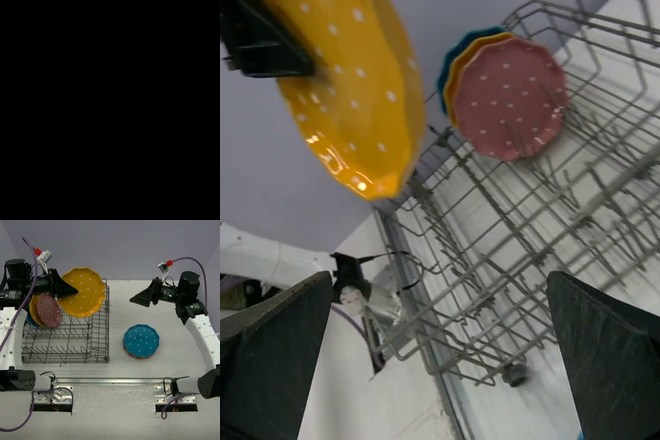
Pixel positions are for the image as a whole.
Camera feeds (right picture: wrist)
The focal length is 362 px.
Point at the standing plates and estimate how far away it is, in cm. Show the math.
Position in the image: (511, 96)
Edges: (458, 43), (551, 141)
Apparent size = √((551 − 458)² + (141 − 43)²) = 135 px
Actual size ≈ 22.7 cm
Depth = focal length × actual size ÷ apparent size = 362 × 22.7 ÷ 135 = 60.9 cm
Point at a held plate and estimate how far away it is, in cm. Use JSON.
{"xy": [351, 87], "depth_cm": 25.7}
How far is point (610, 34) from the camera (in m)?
0.684
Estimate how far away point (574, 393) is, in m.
0.119
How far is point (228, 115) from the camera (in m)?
0.677
